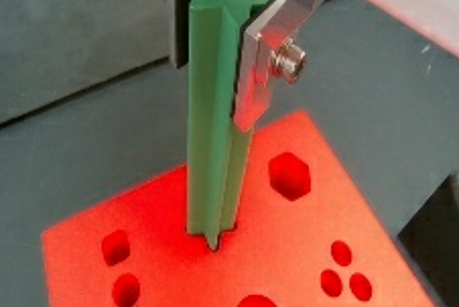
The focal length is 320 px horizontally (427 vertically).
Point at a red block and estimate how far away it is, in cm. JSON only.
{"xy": [289, 289], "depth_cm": 21.2}
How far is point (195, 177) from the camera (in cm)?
18.0
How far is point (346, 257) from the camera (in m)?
0.228
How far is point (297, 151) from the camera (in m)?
0.267
